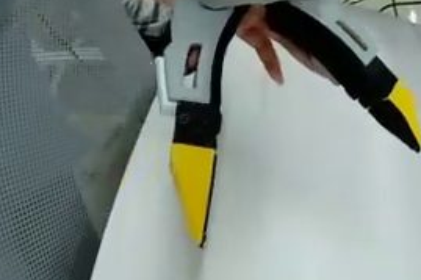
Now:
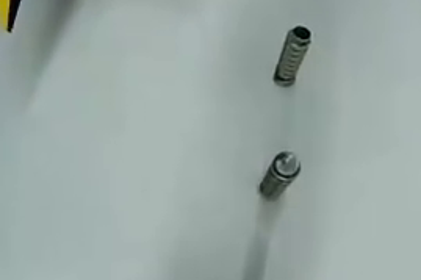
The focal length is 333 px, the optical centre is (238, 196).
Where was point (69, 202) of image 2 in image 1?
out of view
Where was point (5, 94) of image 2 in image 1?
[197, 262]
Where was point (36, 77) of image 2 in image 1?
[236, 245]
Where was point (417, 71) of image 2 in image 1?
out of view
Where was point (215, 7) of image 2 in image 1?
[388, 173]
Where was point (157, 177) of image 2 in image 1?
out of view
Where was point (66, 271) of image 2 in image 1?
out of view
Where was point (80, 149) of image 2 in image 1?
out of view
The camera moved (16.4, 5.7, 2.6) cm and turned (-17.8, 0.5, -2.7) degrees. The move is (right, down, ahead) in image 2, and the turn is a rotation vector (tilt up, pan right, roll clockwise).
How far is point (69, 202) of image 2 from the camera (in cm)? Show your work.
Match in image 1: out of view, so can't triangulate
Estimated depth ≈ 21.0 cm
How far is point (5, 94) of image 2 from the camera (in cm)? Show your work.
Match in image 1: (197, 262)
Lens distortion: too large to triangulate
Estimated depth ≈ 22.1 cm
